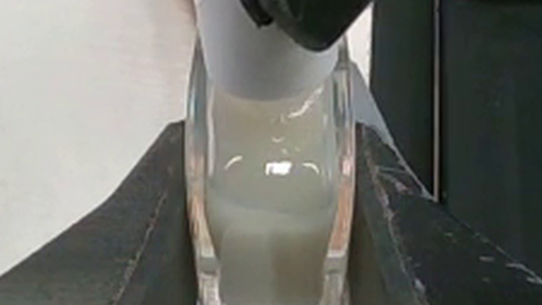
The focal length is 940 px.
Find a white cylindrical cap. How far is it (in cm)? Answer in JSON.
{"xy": [257, 63], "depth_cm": 11.7}
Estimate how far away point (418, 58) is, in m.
0.505
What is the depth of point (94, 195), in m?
0.445
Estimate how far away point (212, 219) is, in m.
0.121
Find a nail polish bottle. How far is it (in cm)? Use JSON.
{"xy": [267, 123], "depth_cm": 12.1}
